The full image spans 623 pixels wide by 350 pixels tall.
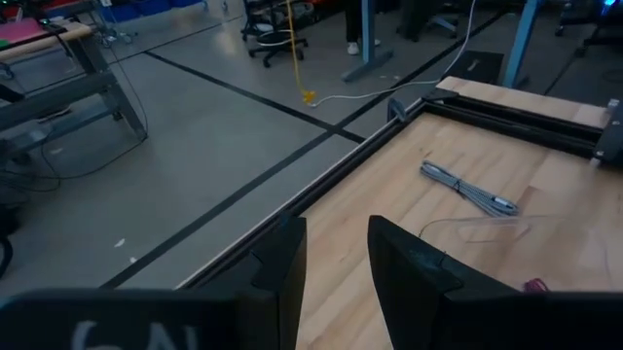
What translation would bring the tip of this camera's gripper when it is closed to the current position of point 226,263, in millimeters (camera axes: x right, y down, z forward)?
(-133, 102, 335)

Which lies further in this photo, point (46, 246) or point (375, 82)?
point (375, 82)

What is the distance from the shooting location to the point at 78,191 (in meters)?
2.123

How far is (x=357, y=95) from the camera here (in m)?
2.638

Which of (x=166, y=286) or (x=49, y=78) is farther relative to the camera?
(x=49, y=78)

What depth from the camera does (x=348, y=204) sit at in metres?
0.518

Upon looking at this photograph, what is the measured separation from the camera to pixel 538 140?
0.564 meters

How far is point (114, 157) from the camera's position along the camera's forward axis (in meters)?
2.379

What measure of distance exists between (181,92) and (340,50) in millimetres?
1749

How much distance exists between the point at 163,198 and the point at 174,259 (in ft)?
1.720

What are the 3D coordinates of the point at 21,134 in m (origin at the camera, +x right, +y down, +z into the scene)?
(-2.289, -0.341, 2.449)

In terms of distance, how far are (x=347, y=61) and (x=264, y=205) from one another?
207.6cm

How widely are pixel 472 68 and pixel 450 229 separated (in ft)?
7.127

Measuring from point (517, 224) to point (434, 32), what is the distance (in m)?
3.670

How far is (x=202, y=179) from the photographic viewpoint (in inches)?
80.20

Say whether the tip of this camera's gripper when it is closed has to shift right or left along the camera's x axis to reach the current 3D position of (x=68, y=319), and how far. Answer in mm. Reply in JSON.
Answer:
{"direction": "left", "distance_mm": 37}

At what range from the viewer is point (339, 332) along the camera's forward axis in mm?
365

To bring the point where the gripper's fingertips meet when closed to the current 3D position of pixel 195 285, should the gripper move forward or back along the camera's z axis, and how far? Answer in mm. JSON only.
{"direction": "forward", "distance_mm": 316}

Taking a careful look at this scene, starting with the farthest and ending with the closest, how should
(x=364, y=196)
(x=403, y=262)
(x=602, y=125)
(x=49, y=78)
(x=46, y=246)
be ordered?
(x=49, y=78) → (x=46, y=246) → (x=602, y=125) → (x=364, y=196) → (x=403, y=262)

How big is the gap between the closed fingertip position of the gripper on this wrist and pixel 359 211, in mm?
400

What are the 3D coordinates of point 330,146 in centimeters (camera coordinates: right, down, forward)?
(11.4, -21.5, 214.1)

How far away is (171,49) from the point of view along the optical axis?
4.297m

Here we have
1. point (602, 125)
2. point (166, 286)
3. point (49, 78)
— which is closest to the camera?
point (602, 125)

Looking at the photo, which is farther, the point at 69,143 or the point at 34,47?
the point at 69,143

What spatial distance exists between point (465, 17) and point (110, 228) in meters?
4.149

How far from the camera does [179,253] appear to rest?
1.596m

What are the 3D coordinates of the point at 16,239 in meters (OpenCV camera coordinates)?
(-1.745, 0.362, 1.832)
